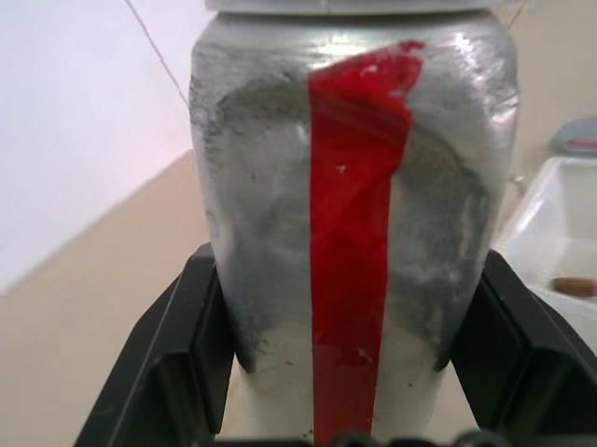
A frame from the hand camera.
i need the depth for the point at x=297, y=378 Maybe 73 millimetres.
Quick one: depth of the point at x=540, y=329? Its depth is about 61 millimetres.
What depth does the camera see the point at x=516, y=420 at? Maybe 65 millimetres.
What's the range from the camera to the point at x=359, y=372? Estimated at 71 millimetres.
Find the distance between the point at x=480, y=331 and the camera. Roughly 69 millimetres from the viewpoint.
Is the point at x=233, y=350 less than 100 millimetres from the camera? yes
